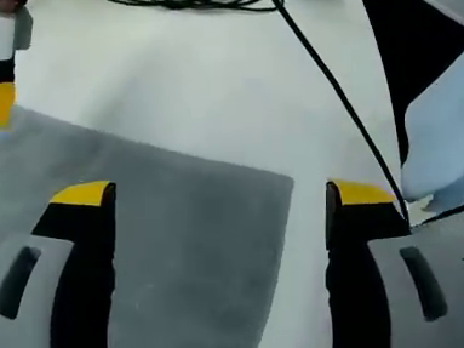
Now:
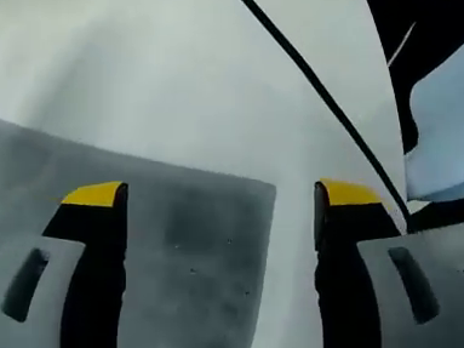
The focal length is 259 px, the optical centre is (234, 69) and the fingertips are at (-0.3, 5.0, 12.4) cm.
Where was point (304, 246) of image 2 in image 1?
[316, 243]
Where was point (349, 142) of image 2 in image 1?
[363, 145]
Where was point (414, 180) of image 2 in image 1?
[409, 182]
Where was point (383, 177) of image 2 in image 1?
[390, 180]
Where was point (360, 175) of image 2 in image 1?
[371, 176]
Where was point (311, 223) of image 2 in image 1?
[323, 221]
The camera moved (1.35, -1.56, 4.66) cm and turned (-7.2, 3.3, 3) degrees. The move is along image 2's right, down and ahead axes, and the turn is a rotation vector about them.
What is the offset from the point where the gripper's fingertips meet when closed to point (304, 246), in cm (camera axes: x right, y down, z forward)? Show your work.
Same point in image 1: (316, 243)
Lens distortion: too large to triangulate
Estimated depth ~ 13.4 cm
Right of the camera ~ 4.5 cm
Down from the camera ~ 11.5 cm
Offset = (right, down, depth) - fingertips = (4.5, 11.5, 13.4) - (-0.3, 5.0, 12.4) = (4.8, 6.5, 1.0) cm
Between the fingers? no
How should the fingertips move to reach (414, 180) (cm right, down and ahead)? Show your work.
Same point in image 1: (409, 182)
Lens distortion: large, but it mostly cancels out here
Corrected for the turn = (409, 182) rotated by (7.2, -3.3, -3) degrees = (386, 134)
Disparity in y = 134 - 180 = -46 px
Pixels from centre = 134 - 69 = 65 px
Depth = (focal length * move down - pixels from centre * move ahead) / disparity = (259 * (-1.56) - 65 * 4.66) / (-46) = (-404.04 - 302.9) / (-46) = -706.94 / (-46) = 15.4 cm
Right of the camera ~ 14.3 cm
Down from the camera ~ 8.8 cm
Offset = (right, down, depth) - fingertips = (14.3, 8.8, 15.4) - (-0.3, 5.0, 12.4) = (14.6, 3.8, 3.0) cm
Between the fingers? no
